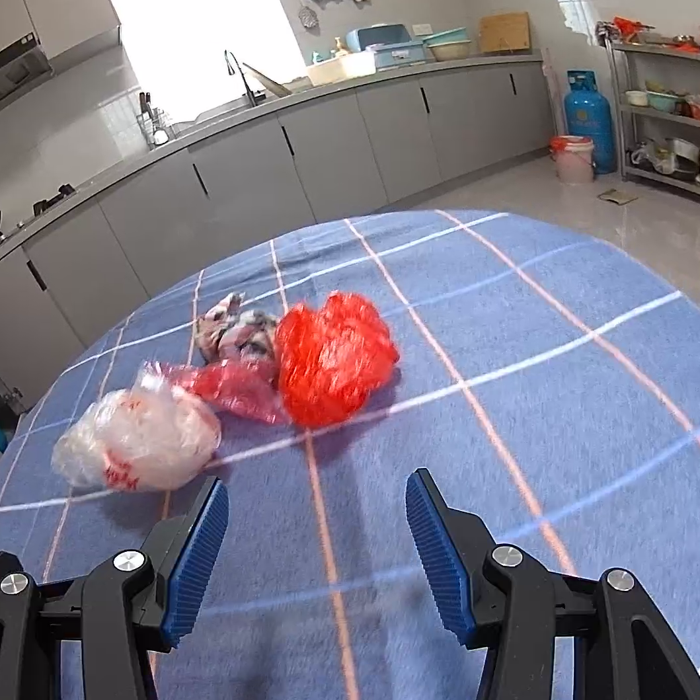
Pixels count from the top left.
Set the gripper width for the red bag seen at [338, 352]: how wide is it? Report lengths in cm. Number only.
6

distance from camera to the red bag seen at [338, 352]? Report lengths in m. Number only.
0.21

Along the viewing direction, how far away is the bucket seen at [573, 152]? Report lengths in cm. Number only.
167

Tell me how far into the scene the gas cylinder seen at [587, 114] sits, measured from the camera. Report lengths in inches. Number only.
63

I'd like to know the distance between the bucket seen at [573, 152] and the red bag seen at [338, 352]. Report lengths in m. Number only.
2.41

